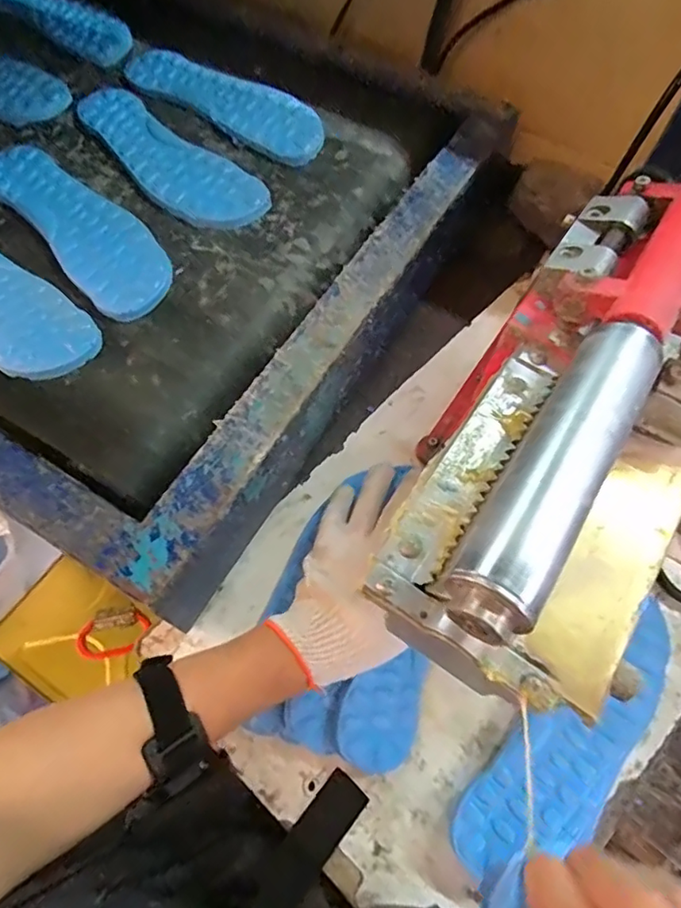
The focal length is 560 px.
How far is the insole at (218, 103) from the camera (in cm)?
60.1
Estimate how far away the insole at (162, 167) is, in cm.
55.6
